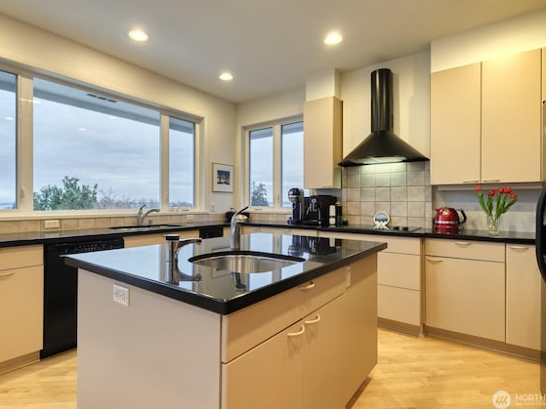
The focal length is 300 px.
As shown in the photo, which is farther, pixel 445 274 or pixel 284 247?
pixel 445 274

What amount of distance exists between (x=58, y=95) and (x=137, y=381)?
288cm

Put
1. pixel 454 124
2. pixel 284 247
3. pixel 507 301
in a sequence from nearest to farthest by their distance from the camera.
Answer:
1. pixel 284 247
2. pixel 507 301
3. pixel 454 124

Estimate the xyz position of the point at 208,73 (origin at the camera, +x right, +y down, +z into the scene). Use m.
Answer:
(-0.76, -1.54, 3.59)

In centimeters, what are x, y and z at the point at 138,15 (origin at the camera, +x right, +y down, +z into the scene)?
(-109, -153, 246)

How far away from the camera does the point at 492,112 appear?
2570mm

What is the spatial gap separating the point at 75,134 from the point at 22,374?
6.84 feet

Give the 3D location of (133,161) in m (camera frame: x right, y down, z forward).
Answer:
(-1.61, -0.50, 3.50)

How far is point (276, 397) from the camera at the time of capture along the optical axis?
1.04 meters

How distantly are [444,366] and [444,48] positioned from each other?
2703 mm

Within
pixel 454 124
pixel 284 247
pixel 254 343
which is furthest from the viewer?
pixel 454 124

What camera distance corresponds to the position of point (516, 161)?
2489 mm

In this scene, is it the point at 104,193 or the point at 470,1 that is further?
the point at 104,193

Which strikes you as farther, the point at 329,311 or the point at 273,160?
the point at 273,160

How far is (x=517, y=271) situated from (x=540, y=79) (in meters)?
1.49

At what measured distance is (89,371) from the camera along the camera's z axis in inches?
50.4

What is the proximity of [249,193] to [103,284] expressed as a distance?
11.5 ft

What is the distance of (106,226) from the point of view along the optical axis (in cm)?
306

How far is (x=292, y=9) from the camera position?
7.91 feet

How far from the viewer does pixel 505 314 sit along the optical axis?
2319 millimetres

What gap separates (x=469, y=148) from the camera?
2.68m

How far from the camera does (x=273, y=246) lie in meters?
1.73

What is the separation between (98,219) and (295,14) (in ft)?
8.52
